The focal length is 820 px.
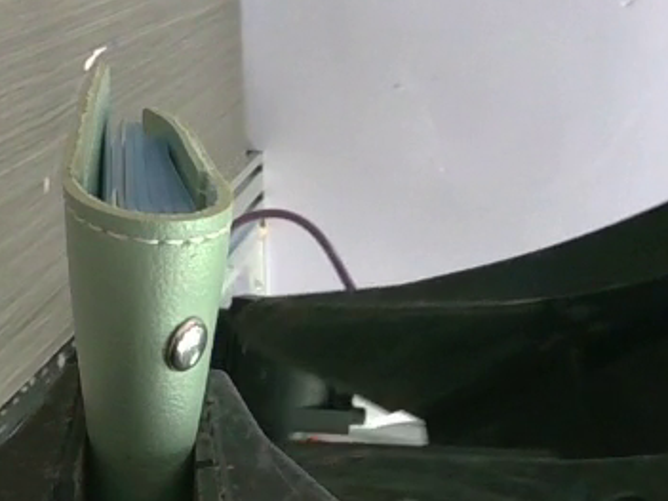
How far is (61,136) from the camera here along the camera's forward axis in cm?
43.8

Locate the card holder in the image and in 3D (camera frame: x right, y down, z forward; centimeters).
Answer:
(151, 311), at (-2.1, 0.7, 9.2)

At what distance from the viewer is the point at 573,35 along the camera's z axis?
28.16 inches

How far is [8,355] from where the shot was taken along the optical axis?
402 mm

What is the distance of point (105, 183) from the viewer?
0.334ft

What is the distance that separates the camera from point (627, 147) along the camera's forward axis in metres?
0.74

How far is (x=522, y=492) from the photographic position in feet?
0.59

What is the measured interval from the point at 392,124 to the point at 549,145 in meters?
0.13

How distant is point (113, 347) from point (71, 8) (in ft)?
1.29

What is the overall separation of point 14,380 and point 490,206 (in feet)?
1.62

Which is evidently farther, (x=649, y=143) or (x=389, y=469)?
(x=649, y=143)

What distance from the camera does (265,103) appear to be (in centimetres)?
78.2

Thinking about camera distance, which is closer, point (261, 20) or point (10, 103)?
point (10, 103)

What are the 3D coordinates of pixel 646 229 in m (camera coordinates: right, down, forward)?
(0.074, -0.005, 0.222)

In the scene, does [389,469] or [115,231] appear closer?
[115,231]

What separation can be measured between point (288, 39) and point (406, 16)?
103 millimetres

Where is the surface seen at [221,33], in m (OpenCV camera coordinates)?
(-0.095, -0.180, 0.684)

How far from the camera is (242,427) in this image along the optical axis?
10.5 cm
